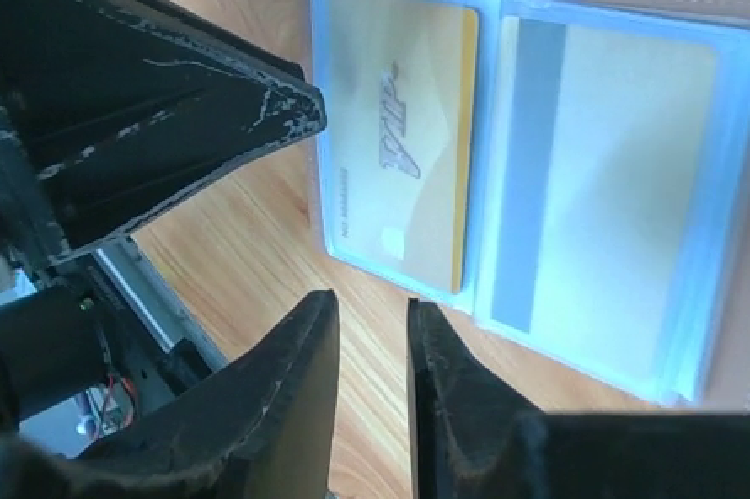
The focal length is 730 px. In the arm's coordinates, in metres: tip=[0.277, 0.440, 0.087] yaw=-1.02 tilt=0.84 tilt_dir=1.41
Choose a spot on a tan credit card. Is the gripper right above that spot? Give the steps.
Tan credit card: pixel (398, 73)
Spot straight below the gripper: (531, 223)
Gap right in the image ≈ -0.047 m
Gap up in the image ≈ 0.035 m
Image right, in the arm's axes = (cos(yaw), sin(yaw)) = (cos(-1.02), sin(-1.02)) = (0.523, -0.852)
Image up, in the arm's axes = (-sin(yaw), cos(yaw)) = (0.852, 0.523)
Move = gap right · image right + gap up · image up = -0.047 · (0.523, -0.852) + 0.035 · (0.852, 0.523) = (0.005, 0.058) m
Target = tip + move = (0.277, 0.440) + (0.005, 0.058) = (0.282, 0.498) m
Distance to move = √(0.005² + 0.058²) = 0.058 m
Lined up (within 0.02 m)? 0.058 ≥ 0.02, so no
